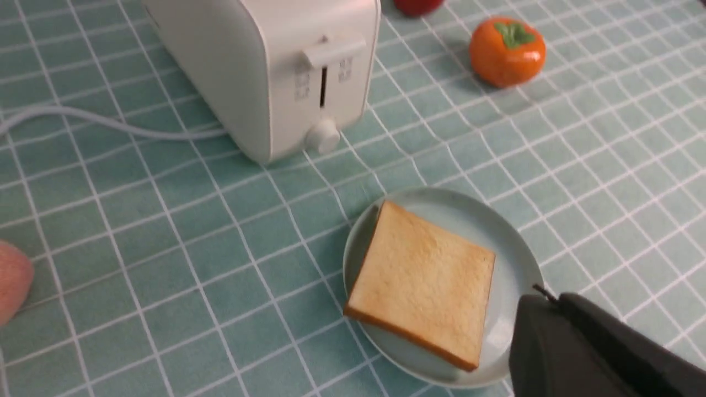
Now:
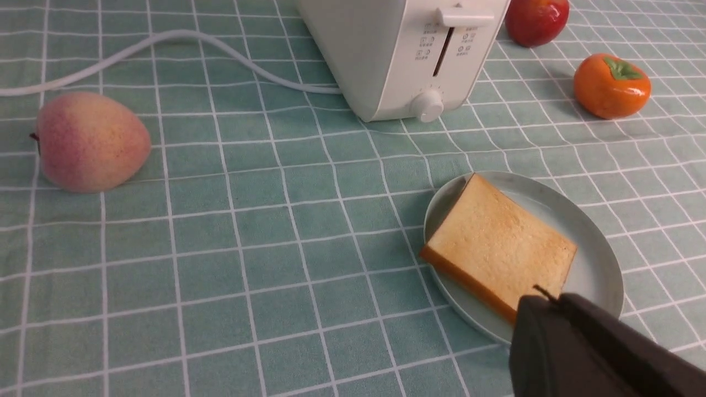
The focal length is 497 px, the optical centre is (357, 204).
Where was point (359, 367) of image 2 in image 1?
out of view
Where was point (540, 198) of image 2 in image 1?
[454, 207]
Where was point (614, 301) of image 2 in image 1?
hidden
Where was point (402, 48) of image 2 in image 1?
[279, 98]
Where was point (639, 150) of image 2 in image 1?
[544, 116]
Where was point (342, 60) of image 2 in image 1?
[221, 109]
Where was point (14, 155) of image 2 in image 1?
out of view
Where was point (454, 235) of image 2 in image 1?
[373, 284]
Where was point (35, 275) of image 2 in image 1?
out of view
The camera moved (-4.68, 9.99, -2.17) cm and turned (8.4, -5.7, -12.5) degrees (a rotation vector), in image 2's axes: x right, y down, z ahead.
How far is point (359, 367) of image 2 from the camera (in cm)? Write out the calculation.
Same point in image 1: out of view, so can't triangulate
Depth by eye ≈ 36.5 cm
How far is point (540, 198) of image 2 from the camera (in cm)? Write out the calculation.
Same point in image 1: (454, 207)
Lens distortion: small
Corrected for the turn = (454, 207) rotated by (-8.4, 5.7, 12.5) degrees = (497, 308)
Parallax in y = 308 - 198 = 110 px
Pixels from centre = 308 - 204 = 104 px
Depth = (focal length × move down - pixels from centre × move ahead) / parallax = (497 × 9.99 - 104 × (-2.17)) / 110 = (4965.03 - (-225.68)) / 110 = 5190.71 / 110 = 47.2 cm
